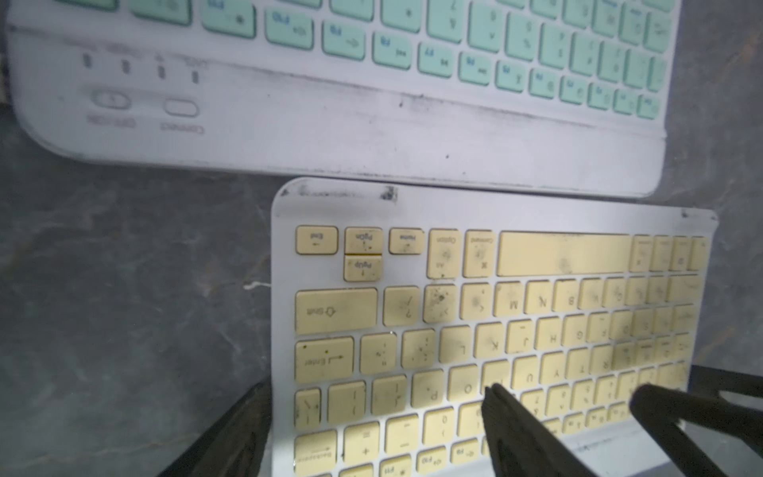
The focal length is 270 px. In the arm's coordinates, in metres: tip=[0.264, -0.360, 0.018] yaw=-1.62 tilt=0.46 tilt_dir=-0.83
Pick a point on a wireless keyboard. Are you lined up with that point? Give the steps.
Wireless keyboard: at (515, 95)
Where the gripper would land: (378, 390)
Error right in the picture ≈ 0.061 m
Error up in the picture ≈ 0.102 m
Picture right, in the arm's axes = (cos(yaw), sin(yaw)) = (cos(-1.62), sin(-1.62)) = (-0.049, -0.999)
Picture up, in the arm's axes = (-sin(yaw), cos(yaw)) = (0.999, -0.049)
Move = error right × picture right + error up × picture up = 0.061 × (-0.049, -0.999) + 0.102 × (0.999, -0.049) = (0.099, -0.066) m
New position = tip + move = (0.264, -0.360) + (0.099, -0.066) = (0.363, -0.426) m
Length of the move = √(0.099² + (-0.066)²) = 0.119 m
Lined up (within 0.02 m)? 0.119 ≥ 0.02, so no
